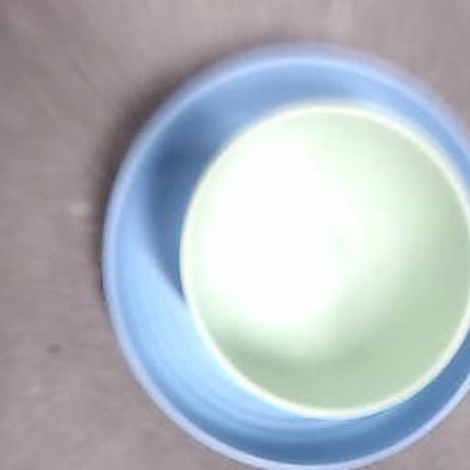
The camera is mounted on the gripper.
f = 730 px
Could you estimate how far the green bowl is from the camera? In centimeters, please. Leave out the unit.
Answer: 37.4
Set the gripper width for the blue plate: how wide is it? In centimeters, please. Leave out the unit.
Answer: 20.5
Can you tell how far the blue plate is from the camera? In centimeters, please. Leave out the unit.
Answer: 36.0
